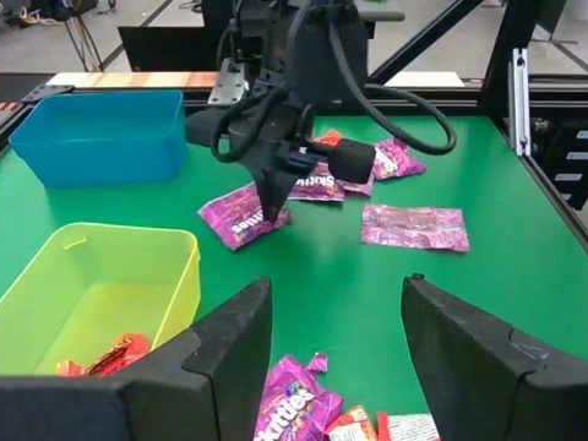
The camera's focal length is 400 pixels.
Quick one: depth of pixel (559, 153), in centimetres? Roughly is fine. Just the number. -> 65
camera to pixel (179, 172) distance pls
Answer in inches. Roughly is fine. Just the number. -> 20
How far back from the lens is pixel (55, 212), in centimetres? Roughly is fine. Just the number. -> 46
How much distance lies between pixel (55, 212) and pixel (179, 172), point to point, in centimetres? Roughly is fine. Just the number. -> 15
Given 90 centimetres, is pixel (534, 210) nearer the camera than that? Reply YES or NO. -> YES
